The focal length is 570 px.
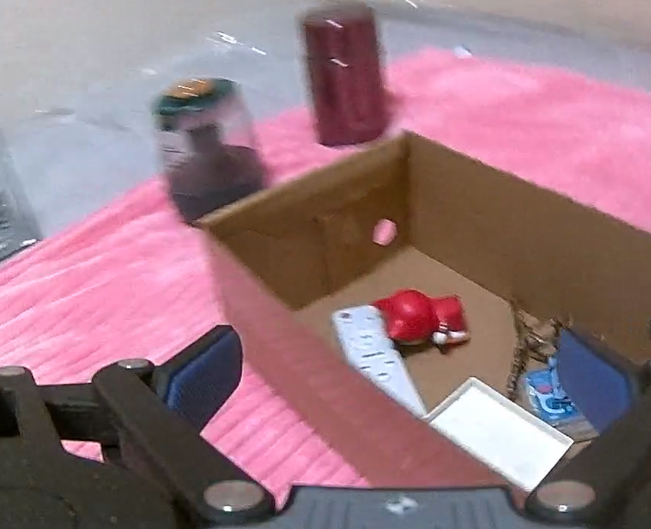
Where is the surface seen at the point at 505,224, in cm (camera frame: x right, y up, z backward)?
(14.9, 3.2, -45.2)

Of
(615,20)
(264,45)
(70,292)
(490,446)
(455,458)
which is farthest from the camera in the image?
(264,45)

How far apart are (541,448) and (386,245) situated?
0.27m

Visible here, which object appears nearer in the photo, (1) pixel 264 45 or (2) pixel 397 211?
(2) pixel 397 211

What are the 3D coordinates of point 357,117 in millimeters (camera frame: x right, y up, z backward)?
(43, 206, -777)

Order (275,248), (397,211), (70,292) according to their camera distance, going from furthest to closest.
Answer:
(70,292) > (397,211) > (275,248)

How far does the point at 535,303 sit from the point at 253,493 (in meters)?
0.44

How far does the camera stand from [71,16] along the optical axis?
1.15 meters

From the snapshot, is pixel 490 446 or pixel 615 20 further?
pixel 615 20

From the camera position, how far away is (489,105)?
81.4 centimetres

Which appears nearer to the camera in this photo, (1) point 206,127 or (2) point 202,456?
(2) point 202,456

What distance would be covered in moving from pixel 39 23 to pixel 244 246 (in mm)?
1040

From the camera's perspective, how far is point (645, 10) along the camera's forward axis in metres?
0.91

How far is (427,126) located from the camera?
791mm

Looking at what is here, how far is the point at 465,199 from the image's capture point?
0.48 meters

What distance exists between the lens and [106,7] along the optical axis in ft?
3.92

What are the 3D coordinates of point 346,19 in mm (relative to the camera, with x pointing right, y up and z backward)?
(23, 328, -709)

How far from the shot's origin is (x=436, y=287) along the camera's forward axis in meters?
0.52

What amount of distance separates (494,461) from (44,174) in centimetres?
87.4

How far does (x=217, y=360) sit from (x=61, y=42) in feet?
4.27

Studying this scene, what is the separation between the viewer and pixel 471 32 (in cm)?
114.6

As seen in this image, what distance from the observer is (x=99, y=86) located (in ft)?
4.15

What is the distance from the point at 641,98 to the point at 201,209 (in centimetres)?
68.1
